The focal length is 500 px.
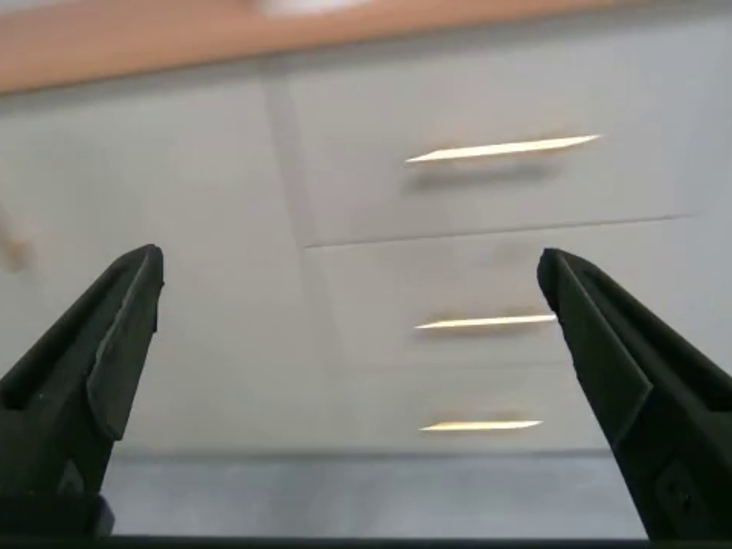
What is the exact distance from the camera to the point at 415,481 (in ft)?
2.961

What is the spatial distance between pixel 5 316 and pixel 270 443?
468mm

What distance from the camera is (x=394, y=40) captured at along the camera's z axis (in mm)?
442

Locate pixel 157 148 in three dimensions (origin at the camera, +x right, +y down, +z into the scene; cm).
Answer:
(-22.0, -13.3, 50.5)

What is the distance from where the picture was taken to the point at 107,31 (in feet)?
1.640

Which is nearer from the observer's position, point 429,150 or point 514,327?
point 429,150

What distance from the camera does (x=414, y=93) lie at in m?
0.477

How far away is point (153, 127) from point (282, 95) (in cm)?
14.0

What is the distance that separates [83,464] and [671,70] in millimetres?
552

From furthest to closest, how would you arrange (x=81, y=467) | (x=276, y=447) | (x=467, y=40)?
(x=276, y=447)
(x=467, y=40)
(x=81, y=467)

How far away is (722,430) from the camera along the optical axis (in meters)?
0.079

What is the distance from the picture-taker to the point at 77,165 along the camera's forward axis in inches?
20.22

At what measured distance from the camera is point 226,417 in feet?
2.691

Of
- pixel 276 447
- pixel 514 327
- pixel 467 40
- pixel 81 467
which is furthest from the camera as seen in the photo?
pixel 276 447

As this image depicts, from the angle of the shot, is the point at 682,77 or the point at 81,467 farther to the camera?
the point at 682,77

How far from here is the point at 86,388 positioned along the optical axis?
8.0cm

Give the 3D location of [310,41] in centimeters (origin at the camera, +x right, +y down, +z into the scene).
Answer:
(-4.9, -20.3, 43.0)

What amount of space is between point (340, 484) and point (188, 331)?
1.392ft

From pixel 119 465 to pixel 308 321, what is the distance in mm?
583

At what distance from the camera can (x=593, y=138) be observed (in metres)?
0.512

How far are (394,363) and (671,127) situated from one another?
0.434 m

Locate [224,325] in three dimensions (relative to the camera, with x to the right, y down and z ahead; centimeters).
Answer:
(-19.7, 7.1, 67.7)

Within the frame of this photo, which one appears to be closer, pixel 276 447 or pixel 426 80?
pixel 426 80
